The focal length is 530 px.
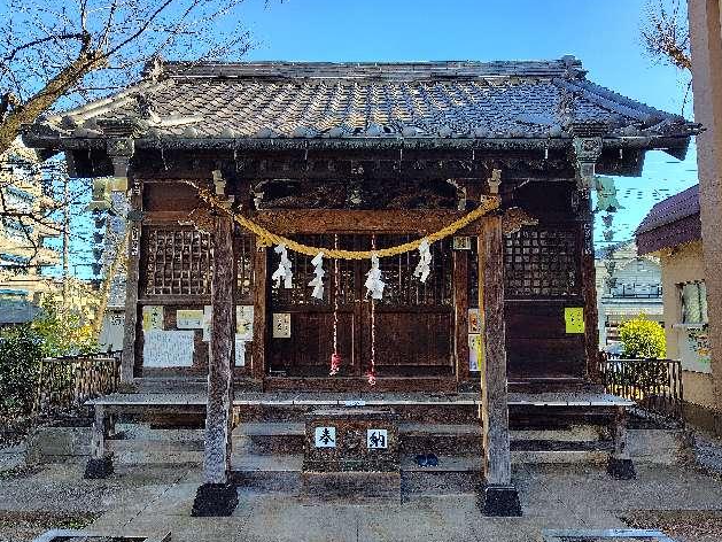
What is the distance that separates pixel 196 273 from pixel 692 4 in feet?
45.0

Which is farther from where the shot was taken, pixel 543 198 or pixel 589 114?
pixel 543 198

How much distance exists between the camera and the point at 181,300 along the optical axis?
916cm

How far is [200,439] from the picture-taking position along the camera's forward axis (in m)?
8.78

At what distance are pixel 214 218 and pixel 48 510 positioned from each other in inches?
173

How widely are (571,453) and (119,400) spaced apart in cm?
737

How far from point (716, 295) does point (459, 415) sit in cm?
766

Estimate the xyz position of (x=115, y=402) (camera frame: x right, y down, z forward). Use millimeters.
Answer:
(-3860, 2064, 8300)

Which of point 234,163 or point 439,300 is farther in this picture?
point 439,300

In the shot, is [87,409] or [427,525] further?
[87,409]

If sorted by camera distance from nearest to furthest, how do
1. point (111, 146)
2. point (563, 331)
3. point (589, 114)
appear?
point (111, 146), point (589, 114), point (563, 331)

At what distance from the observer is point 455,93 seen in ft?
33.6

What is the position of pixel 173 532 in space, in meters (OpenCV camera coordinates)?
(-2.17, 3.02, 6.11)

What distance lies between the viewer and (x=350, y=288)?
30.8 feet

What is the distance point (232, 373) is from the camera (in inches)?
278

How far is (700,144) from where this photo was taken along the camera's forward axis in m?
12.6

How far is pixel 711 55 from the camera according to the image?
1229 centimetres

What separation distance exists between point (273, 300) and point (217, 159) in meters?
3.37

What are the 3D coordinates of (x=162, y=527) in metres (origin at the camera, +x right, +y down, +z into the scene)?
(-2.35, 3.03, 6.25)

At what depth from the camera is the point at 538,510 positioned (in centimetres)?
679

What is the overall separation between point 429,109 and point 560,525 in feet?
20.3

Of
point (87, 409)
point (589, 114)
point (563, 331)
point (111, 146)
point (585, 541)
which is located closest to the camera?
point (585, 541)

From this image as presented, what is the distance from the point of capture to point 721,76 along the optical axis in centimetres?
1215
